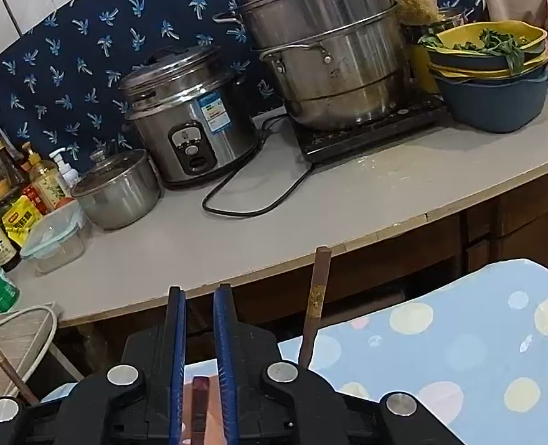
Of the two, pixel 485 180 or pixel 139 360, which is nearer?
pixel 139 360

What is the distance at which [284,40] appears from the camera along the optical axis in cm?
58.3

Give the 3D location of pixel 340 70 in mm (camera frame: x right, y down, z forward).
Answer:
(115, -240, 583)

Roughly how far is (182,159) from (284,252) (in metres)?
0.344

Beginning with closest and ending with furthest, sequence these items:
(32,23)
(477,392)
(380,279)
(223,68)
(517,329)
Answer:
(477,392)
(517,329)
(380,279)
(223,68)
(32,23)

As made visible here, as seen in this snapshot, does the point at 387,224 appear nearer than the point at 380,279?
Yes

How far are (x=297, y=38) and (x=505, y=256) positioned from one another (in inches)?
22.37

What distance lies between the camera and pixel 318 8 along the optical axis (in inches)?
20.90

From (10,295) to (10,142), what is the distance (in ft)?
1.987

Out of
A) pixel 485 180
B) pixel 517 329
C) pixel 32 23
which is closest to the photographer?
pixel 517 329

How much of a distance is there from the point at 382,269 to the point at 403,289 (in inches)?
4.49

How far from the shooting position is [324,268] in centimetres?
20.8

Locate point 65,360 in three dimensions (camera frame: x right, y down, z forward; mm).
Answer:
(-348, 247, 567)

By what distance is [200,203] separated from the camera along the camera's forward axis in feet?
2.393

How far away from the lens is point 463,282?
0.398m

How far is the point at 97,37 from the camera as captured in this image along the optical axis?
848 millimetres

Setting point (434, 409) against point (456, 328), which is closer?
point (434, 409)

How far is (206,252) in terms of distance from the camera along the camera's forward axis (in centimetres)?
57.7

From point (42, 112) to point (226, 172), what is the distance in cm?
64.4

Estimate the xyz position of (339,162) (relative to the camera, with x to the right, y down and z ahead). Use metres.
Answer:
(0.116, -0.103, 0.670)

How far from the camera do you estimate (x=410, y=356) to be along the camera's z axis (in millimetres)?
349

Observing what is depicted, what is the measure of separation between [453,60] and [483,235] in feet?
1.070

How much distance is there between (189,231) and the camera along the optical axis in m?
0.652
